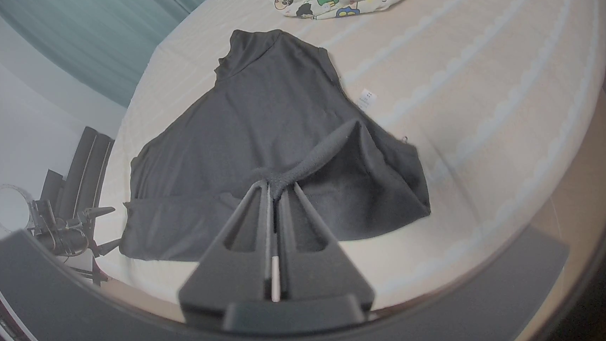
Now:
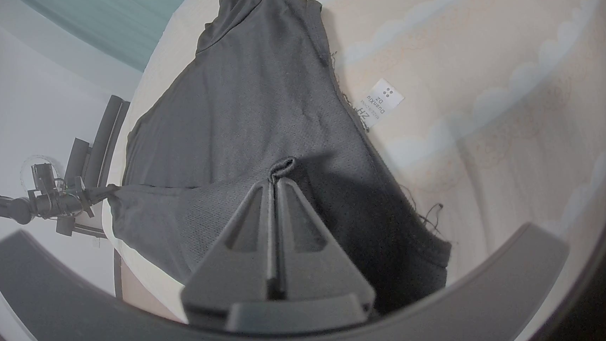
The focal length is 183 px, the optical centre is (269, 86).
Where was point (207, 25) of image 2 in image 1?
[221, 59]
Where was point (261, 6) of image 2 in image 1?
[276, 47]
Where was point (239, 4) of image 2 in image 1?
[251, 44]
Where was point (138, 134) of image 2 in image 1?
[147, 157]
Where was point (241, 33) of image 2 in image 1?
[262, 66]
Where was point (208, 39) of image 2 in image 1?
[227, 71]
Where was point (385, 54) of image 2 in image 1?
[365, 76]
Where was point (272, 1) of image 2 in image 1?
[285, 45]
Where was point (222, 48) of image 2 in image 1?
[245, 78]
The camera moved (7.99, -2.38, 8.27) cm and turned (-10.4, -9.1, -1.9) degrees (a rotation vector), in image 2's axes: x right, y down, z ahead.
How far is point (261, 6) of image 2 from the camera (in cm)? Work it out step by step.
Same point in image 1: (276, 47)
Lens distortion: small
Corrected for the turn = (276, 47) rotated by (10.4, 9.1, 1.9) degrees = (309, 10)
Parallax in x = 309 - 261 = 48 px
Pixels from centre = 309 - 269 = 40 px
Depth = (focal length * move right - pixels from centre * move ahead) / parallax = (183 * 7.99 - 40 * 8.27) / 48 = (1462.17 - 330.8) / 48 = 1131.37 / 48 = 23.6 cm
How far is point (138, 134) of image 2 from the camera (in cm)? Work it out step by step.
Same point in image 1: (147, 157)
Lens distortion: too large to triangulate
Depth by eye: about 40.5 cm
